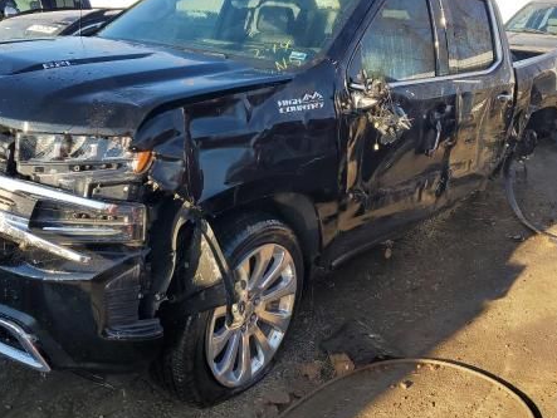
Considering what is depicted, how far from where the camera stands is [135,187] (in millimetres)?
2328

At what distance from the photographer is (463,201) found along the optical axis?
4994mm

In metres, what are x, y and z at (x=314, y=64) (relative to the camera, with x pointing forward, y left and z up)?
(3.20, -0.17, 0.68)

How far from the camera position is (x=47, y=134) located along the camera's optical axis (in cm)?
230

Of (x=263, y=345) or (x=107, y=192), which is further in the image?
(x=263, y=345)

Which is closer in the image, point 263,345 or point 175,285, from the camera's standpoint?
point 175,285

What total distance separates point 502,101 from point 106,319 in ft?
11.6

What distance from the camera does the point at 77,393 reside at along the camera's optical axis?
10.1 feet

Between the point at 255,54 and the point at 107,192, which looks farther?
the point at 255,54

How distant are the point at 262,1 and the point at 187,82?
1321 millimetres

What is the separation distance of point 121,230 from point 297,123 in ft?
3.36

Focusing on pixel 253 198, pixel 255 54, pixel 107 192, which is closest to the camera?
pixel 107 192

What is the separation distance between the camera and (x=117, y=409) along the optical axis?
2994 millimetres

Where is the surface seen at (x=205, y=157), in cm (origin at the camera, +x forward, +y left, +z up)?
(255, 28, 20)

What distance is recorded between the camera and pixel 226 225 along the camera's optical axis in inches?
112

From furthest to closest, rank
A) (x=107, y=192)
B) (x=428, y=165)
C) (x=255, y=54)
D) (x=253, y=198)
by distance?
(x=428, y=165), (x=255, y=54), (x=253, y=198), (x=107, y=192)

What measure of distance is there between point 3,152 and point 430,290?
3027 millimetres

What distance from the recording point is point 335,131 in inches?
126

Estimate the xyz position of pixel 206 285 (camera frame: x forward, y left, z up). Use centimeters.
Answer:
(264, 28, -30)

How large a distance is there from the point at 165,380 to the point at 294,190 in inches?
39.5

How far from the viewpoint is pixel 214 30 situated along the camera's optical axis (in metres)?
3.72

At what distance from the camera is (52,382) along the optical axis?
10.3 feet

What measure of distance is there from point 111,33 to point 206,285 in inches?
80.4
